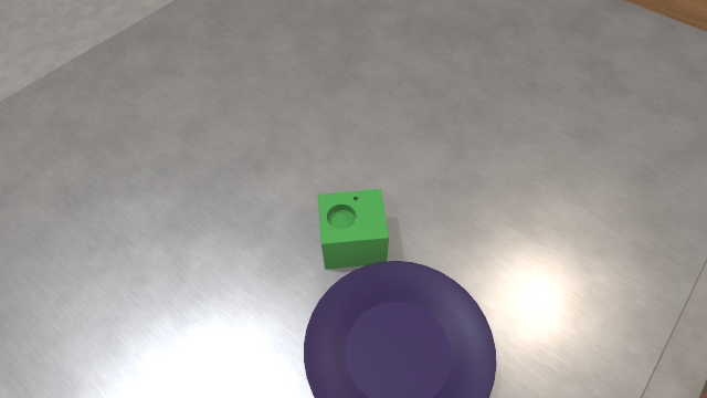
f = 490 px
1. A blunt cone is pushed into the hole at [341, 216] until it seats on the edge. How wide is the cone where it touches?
1.2 in
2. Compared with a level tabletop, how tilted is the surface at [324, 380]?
22°
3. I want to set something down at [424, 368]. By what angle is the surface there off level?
0°
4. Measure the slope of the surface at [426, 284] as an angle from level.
22°
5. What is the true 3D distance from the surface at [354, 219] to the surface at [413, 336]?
5.1 in
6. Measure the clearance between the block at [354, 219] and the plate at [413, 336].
0.3 in
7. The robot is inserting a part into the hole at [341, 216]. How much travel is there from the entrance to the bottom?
0.4 in
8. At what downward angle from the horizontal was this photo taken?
55°
